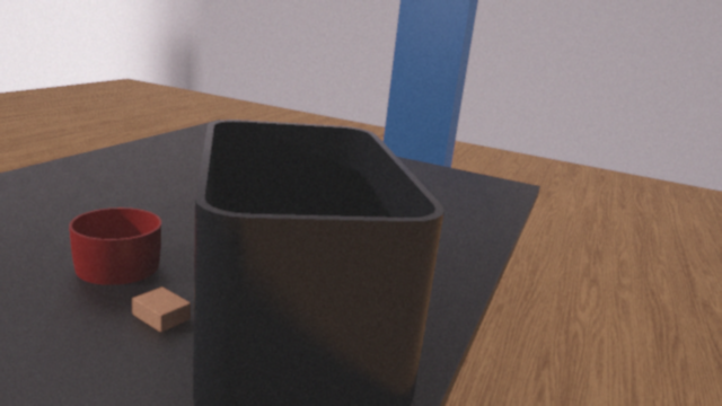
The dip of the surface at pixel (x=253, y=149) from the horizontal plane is 90 degrees.
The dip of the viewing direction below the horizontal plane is 19 degrees.
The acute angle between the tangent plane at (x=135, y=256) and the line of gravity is 2 degrees.
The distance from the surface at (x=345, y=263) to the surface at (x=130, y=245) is 38cm.
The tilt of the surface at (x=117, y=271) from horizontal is 85 degrees.
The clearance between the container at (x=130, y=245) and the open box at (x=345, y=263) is 6cm.
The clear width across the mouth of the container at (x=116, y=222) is 11cm.
